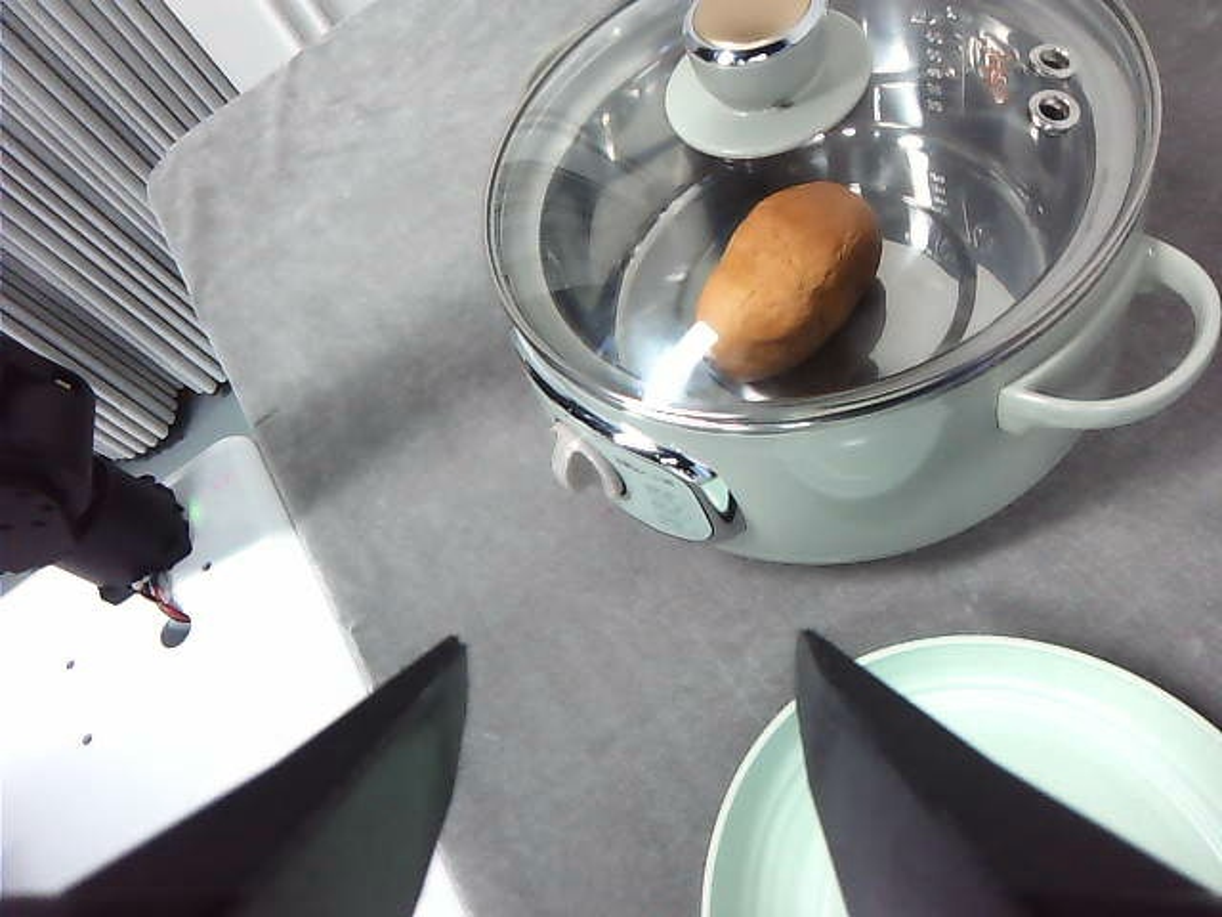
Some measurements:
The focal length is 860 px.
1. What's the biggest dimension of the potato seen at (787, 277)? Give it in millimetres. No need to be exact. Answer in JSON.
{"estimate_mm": 89}
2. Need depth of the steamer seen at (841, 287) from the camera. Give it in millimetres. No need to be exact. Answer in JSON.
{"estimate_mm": 347}
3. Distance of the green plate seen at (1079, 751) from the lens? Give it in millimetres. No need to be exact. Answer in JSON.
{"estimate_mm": 315}
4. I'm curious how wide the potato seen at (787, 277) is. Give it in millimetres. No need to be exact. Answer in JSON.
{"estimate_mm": 58}
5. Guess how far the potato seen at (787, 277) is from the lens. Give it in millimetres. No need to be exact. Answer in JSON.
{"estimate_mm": 338}
